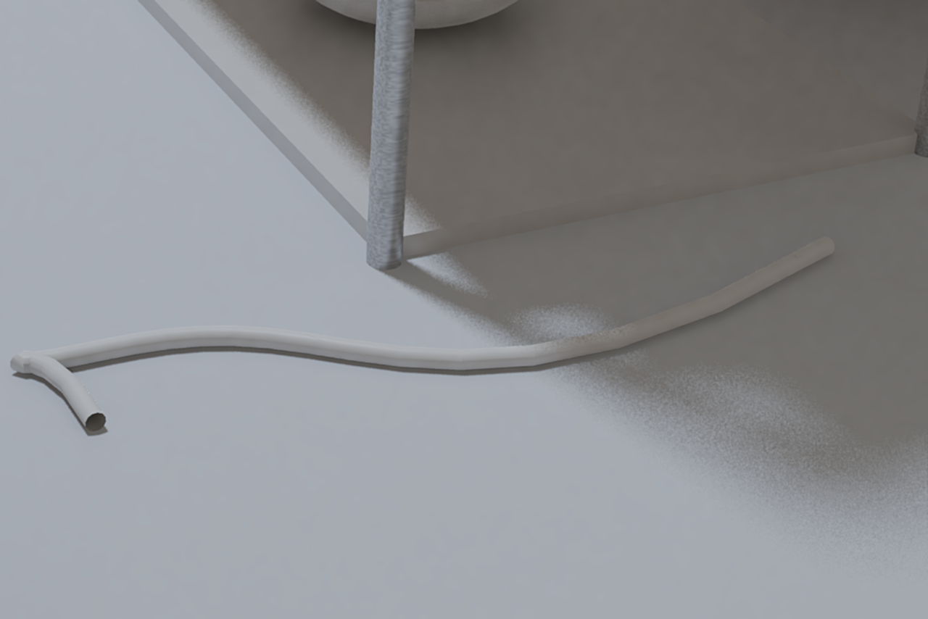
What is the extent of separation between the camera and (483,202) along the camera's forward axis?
28.96 inches

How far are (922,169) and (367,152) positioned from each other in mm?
204

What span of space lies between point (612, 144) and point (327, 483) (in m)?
0.225

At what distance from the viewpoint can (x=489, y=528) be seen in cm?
59.1

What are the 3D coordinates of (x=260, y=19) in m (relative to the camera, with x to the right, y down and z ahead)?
(-0.080, -0.114, 0.856)

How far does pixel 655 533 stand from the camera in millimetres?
594

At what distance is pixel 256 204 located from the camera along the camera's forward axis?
742mm

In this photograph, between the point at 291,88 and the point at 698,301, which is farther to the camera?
the point at 291,88

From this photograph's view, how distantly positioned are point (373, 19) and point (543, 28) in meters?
0.073

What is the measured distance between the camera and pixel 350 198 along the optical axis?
28.84 inches

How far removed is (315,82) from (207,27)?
0.064m

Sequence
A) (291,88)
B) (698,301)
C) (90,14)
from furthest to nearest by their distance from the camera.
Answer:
(90,14) → (291,88) → (698,301)

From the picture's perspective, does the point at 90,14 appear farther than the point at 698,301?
Yes

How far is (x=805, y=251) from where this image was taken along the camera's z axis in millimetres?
724

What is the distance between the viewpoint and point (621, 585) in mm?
573

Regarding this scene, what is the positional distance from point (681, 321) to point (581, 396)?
0.053m

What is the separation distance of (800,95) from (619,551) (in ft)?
0.965

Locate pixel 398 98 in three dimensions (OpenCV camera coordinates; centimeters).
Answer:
(-2.0, -6.6, 67.7)

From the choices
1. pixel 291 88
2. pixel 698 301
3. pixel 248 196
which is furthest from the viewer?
pixel 291 88

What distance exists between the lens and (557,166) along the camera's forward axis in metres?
0.762

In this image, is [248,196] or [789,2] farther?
[789,2]

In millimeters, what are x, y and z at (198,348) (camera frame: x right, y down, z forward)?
(-81, 12, 661)

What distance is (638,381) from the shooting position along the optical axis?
65.9cm
